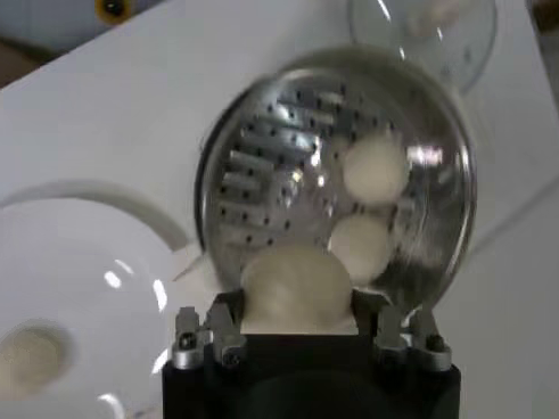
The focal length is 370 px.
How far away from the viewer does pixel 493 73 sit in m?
0.655

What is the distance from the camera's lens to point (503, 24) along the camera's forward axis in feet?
2.122

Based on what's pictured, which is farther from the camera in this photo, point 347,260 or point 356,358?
point 347,260

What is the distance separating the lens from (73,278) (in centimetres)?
47.9

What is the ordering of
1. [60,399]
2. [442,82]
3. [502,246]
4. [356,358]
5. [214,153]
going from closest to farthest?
[356,358] → [214,153] → [60,399] → [442,82] → [502,246]

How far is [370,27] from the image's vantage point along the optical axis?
56.8 cm

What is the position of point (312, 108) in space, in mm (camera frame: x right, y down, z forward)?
(36, -109, 403)

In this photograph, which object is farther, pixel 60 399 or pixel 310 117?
pixel 60 399

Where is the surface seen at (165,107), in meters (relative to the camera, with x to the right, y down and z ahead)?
(-0.150, -0.134, 0.493)

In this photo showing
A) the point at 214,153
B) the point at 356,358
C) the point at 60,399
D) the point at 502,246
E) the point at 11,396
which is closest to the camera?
the point at 356,358

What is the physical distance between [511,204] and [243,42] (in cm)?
58.0

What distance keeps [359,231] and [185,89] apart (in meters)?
0.296

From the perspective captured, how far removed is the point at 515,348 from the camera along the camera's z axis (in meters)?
0.498

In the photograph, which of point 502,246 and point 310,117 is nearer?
point 310,117

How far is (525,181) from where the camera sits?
2.353 feet

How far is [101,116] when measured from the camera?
1.541 feet

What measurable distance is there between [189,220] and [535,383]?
485mm

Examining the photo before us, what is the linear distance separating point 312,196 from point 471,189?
17.2 cm

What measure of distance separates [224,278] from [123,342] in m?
0.240

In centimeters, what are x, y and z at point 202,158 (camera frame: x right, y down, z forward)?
(-7.4, -4.9, 35.9)

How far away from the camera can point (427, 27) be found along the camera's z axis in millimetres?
557

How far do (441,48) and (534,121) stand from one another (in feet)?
0.841

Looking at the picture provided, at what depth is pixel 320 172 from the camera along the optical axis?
41.5 cm
